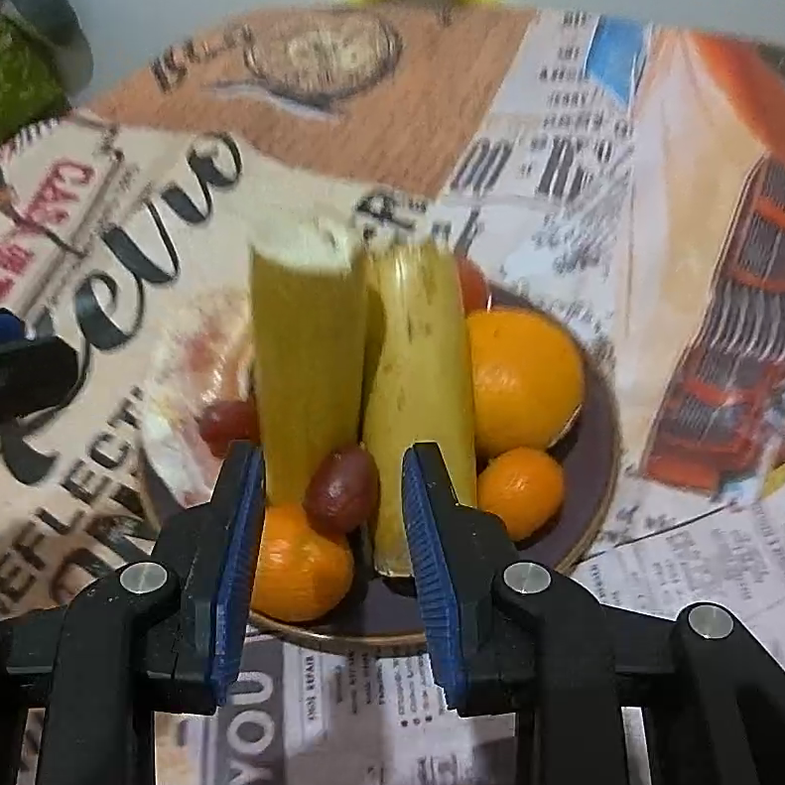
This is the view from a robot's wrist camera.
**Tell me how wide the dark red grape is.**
Around 2.5 centimeters across.

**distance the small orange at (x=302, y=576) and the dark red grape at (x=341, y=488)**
approx 2.9 centimeters

